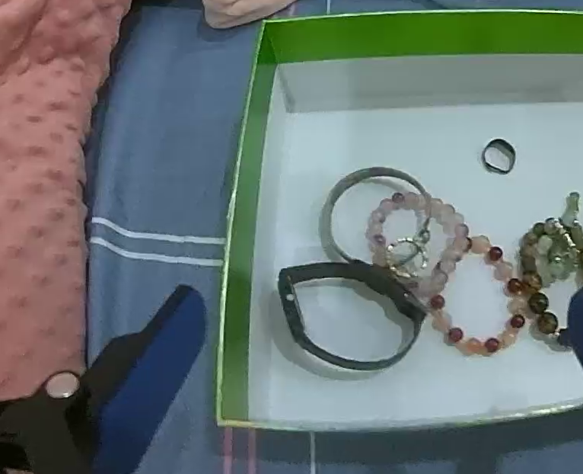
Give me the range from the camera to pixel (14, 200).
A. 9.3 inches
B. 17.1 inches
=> A
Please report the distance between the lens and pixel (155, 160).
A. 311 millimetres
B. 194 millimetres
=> A
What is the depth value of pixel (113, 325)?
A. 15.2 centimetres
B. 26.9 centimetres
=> B
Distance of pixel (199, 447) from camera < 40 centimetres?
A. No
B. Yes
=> B
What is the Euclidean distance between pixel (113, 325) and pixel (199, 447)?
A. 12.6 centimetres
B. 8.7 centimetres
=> B
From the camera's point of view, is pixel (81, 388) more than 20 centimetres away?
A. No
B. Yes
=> A
